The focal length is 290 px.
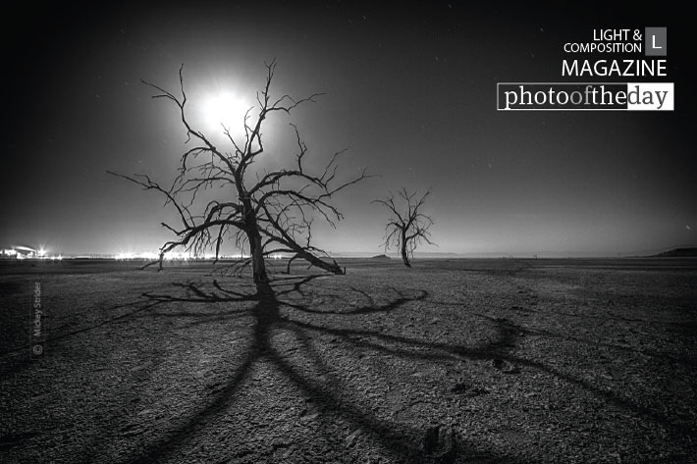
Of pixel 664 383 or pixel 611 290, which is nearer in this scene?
pixel 664 383

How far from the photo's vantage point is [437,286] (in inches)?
318

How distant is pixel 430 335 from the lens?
4039 millimetres

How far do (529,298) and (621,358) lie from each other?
3.28 metres

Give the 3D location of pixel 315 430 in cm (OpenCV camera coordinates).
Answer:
(-23, 141, 207)

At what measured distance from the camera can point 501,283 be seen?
341 inches

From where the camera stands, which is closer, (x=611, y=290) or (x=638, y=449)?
(x=638, y=449)

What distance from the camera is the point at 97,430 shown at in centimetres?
212

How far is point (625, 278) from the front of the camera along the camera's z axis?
920 cm

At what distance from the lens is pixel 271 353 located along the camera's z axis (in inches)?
135

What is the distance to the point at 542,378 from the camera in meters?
2.76

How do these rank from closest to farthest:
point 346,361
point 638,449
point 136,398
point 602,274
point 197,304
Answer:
point 638,449, point 136,398, point 346,361, point 197,304, point 602,274

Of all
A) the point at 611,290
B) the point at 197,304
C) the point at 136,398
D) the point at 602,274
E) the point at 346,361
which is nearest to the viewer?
the point at 136,398

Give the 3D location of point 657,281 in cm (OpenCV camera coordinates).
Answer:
(882, 140, 833)

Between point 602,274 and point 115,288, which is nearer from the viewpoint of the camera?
point 115,288

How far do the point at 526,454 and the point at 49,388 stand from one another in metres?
4.00

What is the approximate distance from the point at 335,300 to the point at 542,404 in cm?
437

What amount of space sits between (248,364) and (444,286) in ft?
20.2

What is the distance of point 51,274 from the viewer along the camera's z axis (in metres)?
11.6

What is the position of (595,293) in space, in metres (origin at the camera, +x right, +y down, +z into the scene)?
(5.63, 1.41, 6.64)

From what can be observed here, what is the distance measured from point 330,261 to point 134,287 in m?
26.4

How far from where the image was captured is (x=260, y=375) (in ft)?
9.54

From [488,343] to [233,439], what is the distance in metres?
3.07
